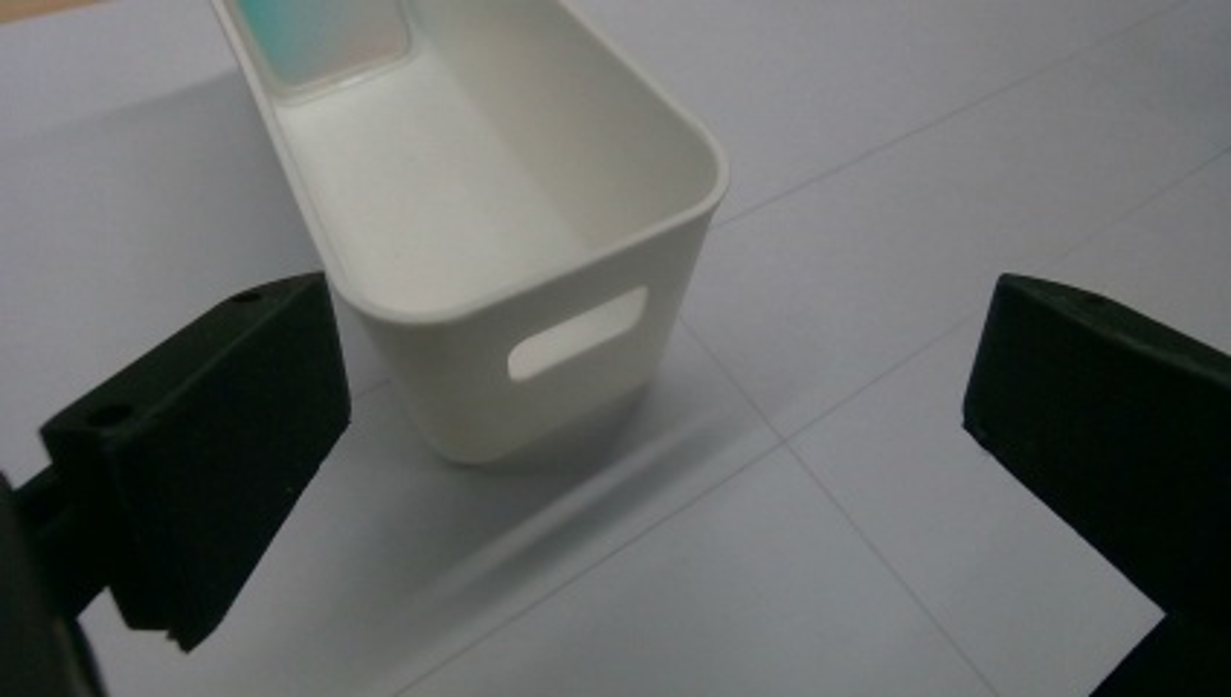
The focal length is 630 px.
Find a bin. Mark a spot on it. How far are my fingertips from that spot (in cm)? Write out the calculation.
Where the fingertips would meet: pixel (643, 321), depth ≈ 10.8 cm
Bin: pixel (480, 219), depth ≈ 26.5 cm
Ahead = object depth - fingertip depth = 26.5 - 10.8 = 15.7 cm
Right of the fingertips ≈ -6.2 cm
Down from the fingertips ≈ -5.0 cm
Total distance = sqrt(ahead^2 + right^2 + down^2) = sqrt(15.7^2 + (-6.2)^2 + (-5.0)^2) = 17.6 cm
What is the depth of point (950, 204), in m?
0.29
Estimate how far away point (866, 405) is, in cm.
23.0
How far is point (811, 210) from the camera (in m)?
0.28
